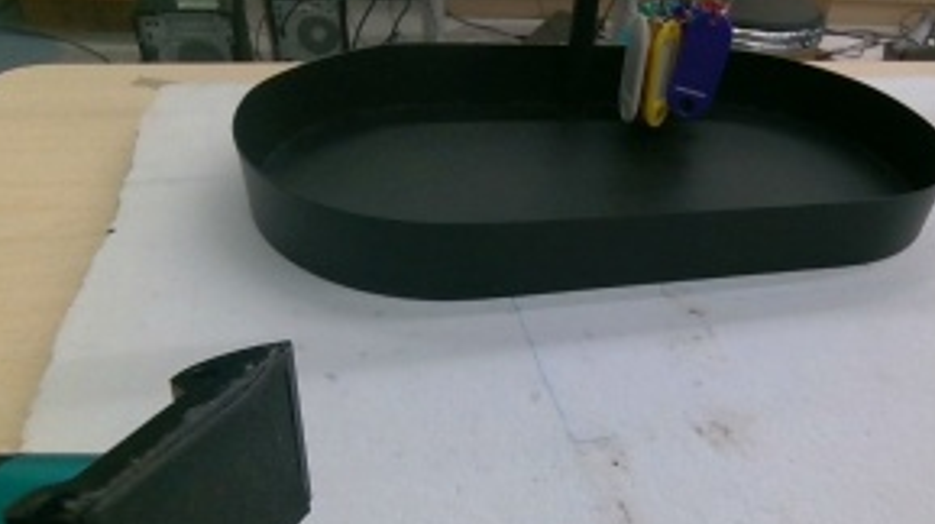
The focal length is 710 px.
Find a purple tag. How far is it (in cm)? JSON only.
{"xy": [703, 50], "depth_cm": 31.6}
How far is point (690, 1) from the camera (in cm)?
31.0
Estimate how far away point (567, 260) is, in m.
0.237
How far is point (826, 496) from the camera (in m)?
0.189
